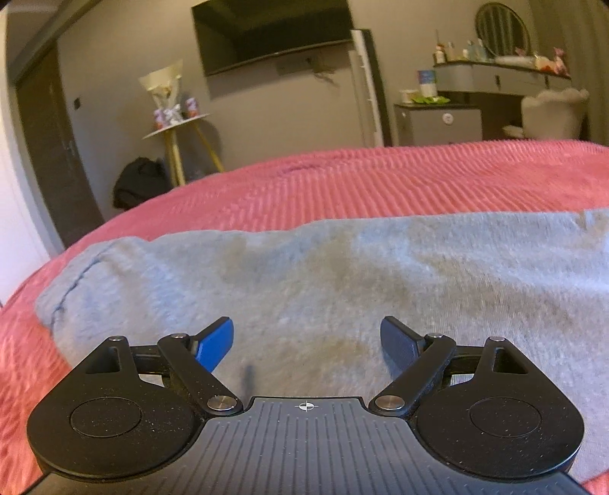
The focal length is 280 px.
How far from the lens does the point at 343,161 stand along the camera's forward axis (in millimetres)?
549

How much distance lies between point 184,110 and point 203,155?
0.39 m

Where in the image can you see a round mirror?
[502, 30]

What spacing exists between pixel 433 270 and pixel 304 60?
1831 millimetres

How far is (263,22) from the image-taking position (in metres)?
1.36

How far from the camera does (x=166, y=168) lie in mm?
1757

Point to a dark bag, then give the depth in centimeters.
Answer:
(139, 187), 162.8 centimeters

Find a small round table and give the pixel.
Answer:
(175, 126)

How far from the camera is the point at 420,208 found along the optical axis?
31.7cm

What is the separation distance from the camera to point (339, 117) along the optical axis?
1705 millimetres

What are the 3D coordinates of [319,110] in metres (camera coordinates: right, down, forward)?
(0.086, -0.908, 1.697)

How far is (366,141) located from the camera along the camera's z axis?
1743mm

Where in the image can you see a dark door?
(50,152)

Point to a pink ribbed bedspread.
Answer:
(380, 178)

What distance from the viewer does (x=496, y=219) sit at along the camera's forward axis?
0.23 meters

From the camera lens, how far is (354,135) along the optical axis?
1.75 meters

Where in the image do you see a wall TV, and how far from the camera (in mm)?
(274, 30), 1389 mm

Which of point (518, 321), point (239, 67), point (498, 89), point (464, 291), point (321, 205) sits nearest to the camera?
point (518, 321)

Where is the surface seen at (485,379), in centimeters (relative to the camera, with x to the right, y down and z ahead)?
(5.0, 3.6, 6.3)

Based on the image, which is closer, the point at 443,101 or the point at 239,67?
the point at 443,101

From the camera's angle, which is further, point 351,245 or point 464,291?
point 351,245

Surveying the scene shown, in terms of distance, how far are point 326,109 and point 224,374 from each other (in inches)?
71.77

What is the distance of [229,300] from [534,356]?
0.716 ft
